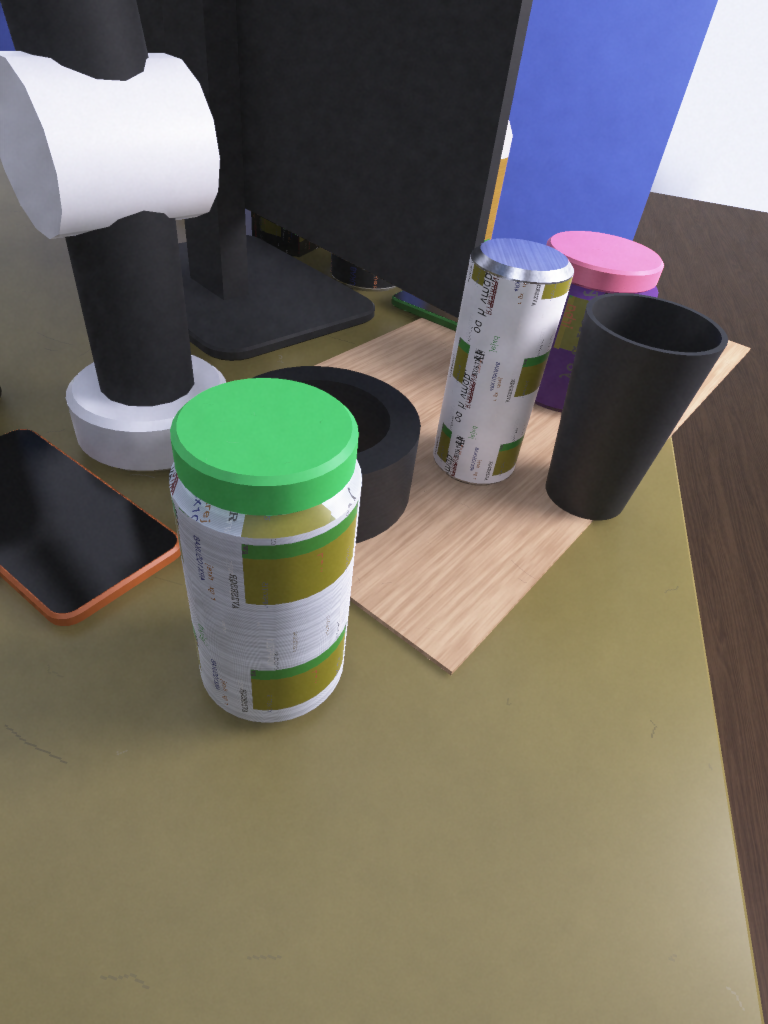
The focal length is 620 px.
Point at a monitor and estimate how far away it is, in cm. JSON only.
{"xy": [339, 153], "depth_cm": 40.1}
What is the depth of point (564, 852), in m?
0.231
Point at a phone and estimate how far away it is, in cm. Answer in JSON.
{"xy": [71, 532], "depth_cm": 31.5}
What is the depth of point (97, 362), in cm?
34.3
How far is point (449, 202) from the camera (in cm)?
35.4
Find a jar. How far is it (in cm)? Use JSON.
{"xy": [267, 540], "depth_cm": 18.3}
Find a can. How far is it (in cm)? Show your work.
Location: (499, 356)
Opposite edges: (467, 483), (527, 241)
Size in pixels = √((527 − 467)² + (483 − 241)²) = 249 px
Physical size ≈ 13.8 cm
Distance = focal length × physical size / size in pixels = 620 × 13.8 / 249 = 34.4 cm
